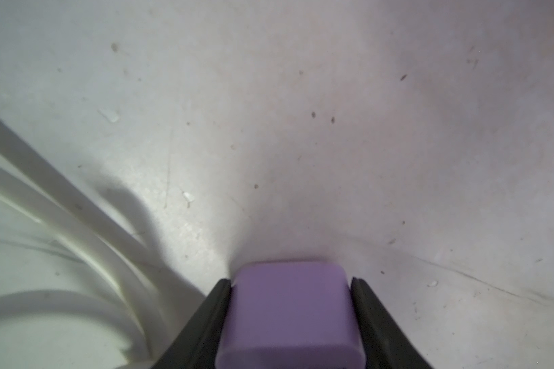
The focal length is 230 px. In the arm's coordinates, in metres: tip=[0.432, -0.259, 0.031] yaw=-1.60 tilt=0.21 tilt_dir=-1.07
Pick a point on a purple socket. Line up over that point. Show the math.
Purple socket: pixel (290, 315)
Going straight down, the gripper lands at: (294, 292)
Gap right in the picture ≈ -0.004 m
Gap up in the picture ≈ 0.010 m, after correcting for the viewing angle (in raw pixels, the point is below the landing spot)
Picture right, in the arm's axes = (cos(yaw), sin(yaw)) = (cos(-1.60), sin(-1.60)) = (-0.029, -1.000)
Picture up, in the arm's axes = (-sin(yaw), cos(yaw)) = (1.000, -0.029)
Move = gap right × picture right + gap up × picture up = -0.004 × (-0.029, -1.000) + 0.010 × (1.000, -0.029) = (0.010, 0.004) m
Target = tip + move = (0.432, -0.259) + (0.010, 0.004) = (0.442, -0.255) m
Distance to move = √(0.010² + 0.004²) = 0.011 m
Lined up before moving (within 0.02 m)? 0.011 < 0.02, so yes
